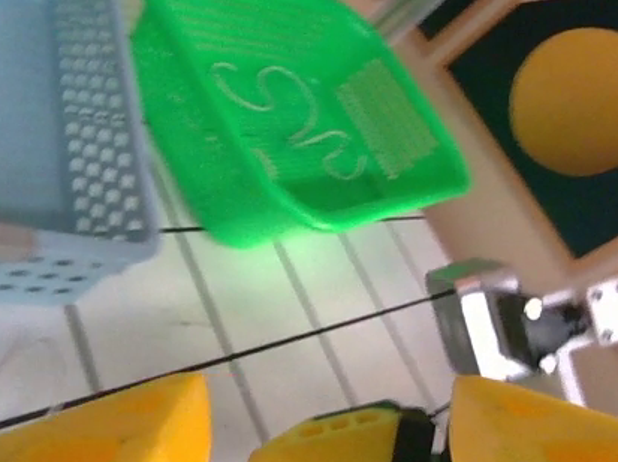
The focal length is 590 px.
What direction, left or right, puts the gripper in line with the blue basket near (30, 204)?
Answer:
Left.
Quick check: fingertips to the blue basket, along the approach axis, how far? Measure in millimetres. No need to be exact.
Answer:
Approx. 241 mm.
